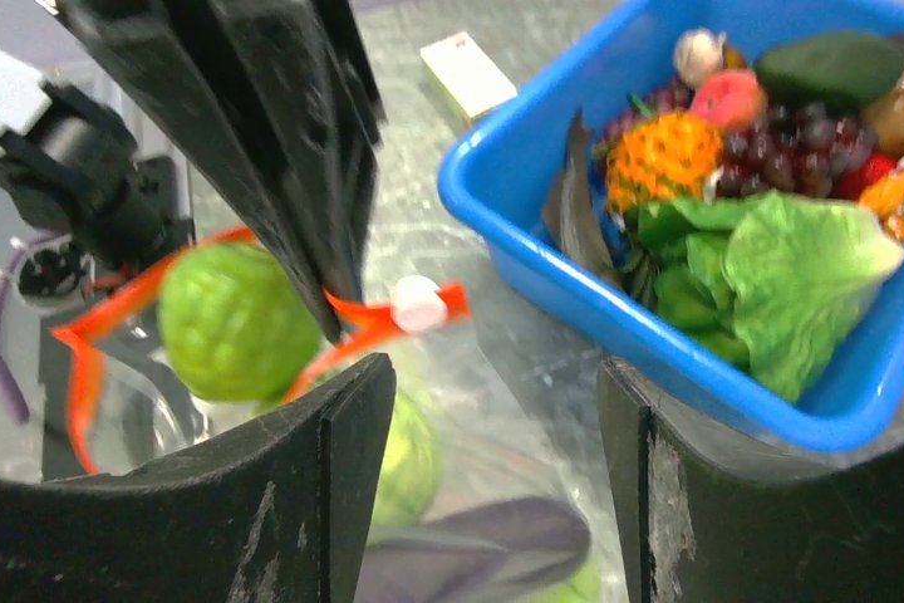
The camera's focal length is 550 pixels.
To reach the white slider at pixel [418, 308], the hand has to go left.
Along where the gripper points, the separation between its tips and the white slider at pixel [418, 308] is three centimetres.
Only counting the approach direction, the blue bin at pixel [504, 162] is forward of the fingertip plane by twenty-six centimetres.
